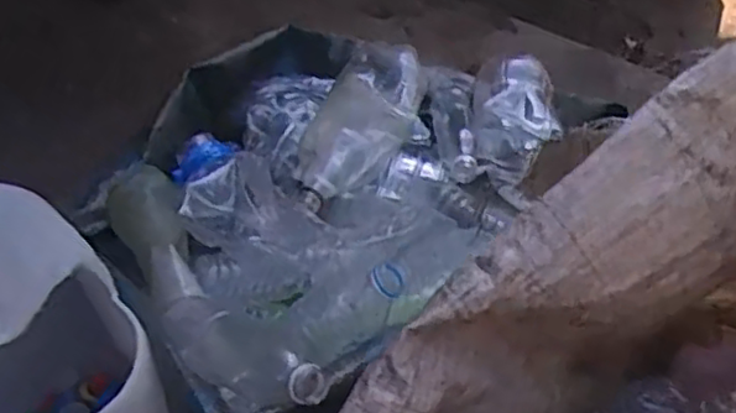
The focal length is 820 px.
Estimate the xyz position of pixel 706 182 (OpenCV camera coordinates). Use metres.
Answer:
(0.245, -0.018, 0.578)

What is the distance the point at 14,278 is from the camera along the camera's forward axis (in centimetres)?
64.9

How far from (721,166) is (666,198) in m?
0.05

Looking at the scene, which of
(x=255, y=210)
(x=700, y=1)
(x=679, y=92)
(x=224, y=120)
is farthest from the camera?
(x=700, y=1)

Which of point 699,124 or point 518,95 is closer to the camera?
point 699,124

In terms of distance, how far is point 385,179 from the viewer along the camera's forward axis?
97.4cm

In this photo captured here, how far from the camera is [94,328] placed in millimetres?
729

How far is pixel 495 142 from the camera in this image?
38.89 inches

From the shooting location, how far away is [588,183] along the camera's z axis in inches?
21.74

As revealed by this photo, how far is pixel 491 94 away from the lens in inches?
40.49

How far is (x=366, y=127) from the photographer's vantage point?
3.160ft

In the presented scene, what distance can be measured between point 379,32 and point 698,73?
1.03 metres

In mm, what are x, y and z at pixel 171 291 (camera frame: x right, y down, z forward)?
(-180, 78, 763)

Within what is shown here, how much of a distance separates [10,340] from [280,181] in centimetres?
42.4

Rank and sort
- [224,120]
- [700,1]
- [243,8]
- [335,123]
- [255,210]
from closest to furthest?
[255,210] < [335,123] < [224,120] < [243,8] < [700,1]

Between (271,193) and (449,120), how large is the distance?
28.4 cm

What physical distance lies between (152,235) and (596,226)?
0.45m

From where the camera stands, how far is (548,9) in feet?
6.29

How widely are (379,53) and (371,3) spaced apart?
62.7 centimetres

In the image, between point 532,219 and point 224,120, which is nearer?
point 532,219

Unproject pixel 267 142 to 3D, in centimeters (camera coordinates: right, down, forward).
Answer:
(-12.6, -8.1, 104.5)

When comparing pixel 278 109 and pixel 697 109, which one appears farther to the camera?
pixel 278 109

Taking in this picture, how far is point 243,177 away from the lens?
0.84 metres
